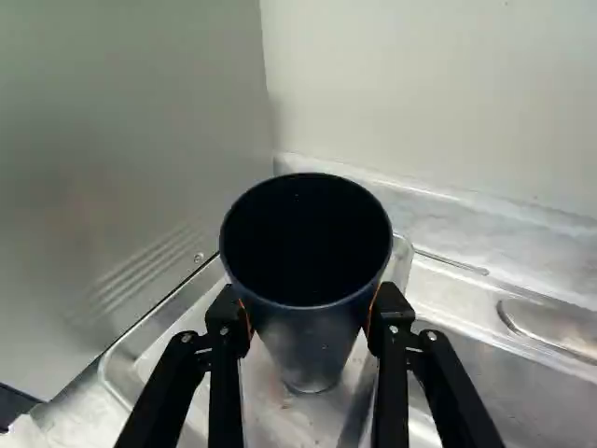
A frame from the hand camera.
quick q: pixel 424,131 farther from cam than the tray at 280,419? yes
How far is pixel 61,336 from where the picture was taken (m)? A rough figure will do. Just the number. 0.17
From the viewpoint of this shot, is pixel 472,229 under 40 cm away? yes
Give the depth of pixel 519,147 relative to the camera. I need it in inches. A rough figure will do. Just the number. 10
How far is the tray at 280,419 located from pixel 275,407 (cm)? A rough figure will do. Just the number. 1
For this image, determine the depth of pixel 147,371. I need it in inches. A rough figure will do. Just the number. 9
